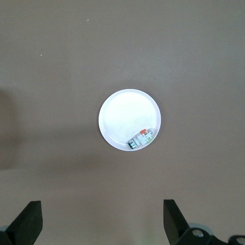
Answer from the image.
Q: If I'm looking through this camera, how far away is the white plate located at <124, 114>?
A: The white plate located at <124, 114> sits about 61.9 centimetres away.
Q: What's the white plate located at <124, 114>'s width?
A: I'd say 18.5 centimetres.
